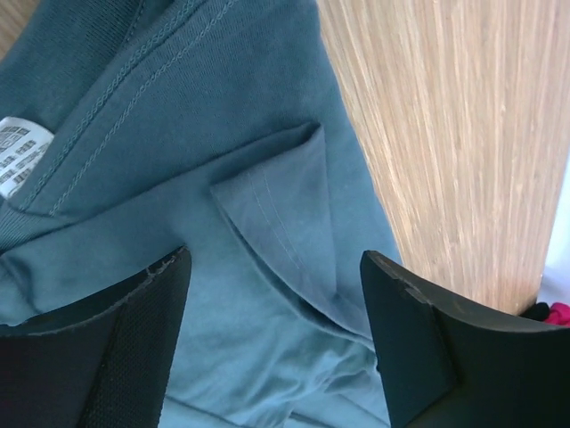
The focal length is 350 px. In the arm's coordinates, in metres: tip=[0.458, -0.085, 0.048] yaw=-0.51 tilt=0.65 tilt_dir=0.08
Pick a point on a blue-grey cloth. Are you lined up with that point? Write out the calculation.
Blue-grey cloth: at (194, 115)
Going straight down, the gripper lands at: (260, 241)
Gap right in the picture ~ -0.023 m
Gap up in the picture ~ 0.060 m
Picture right, in the arm's axes = (cos(yaw), sin(yaw)) = (cos(-0.51), sin(-0.51)) = (0.873, -0.488)
Picture up, in the arm's axes = (-sin(yaw), cos(yaw)) = (0.488, 0.873)
Move = gap right * picture right + gap up * picture up = -0.023 * (0.873, -0.488) + 0.060 * (0.488, 0.873) = (0.009, 0.064) m
Goal = tip + move = (0.458, -0.085) + (0.009, 0.064) = (0.467, -0.021) m
Length of the move = sqrt(0.009**2 + 0.064**2) = 0.065 m
Lined up (within 0.02 m)? 0.065 >= 0.02, so no
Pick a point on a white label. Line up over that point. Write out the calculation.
White label: at (24, 140)
Going straight down, the gripper lands at: (260, 241)
Gap right in the picture ~ -0.074 m
Gap up in the picture ~ 0.058 m
Picture right, in the arm's axes = (cos(yaw), sin(yaw)) = (cos(-0.51), sin(-0.51)) = (0.873, -0.488)
Picture up, in the arm's axes = (-sin(yaw), cos(yaw)) = (0.488, 0.873)
Move = gap right * picture right + gap up * picture up = -0.074 * (0.873, -0.488) + 0.058 * (0.488, 0.873) = (-0.036, 0.087) m
Goal = tip + move = (0.458, -0.085) + (-0.036, 0.087) = (0.422, 0.002) m
Length of the move = sqrt((-0.036)**2 + 0.087**2) = 0.094 m
Already lined up (within 0.02 m)? 0.094 >= 0.02, so no
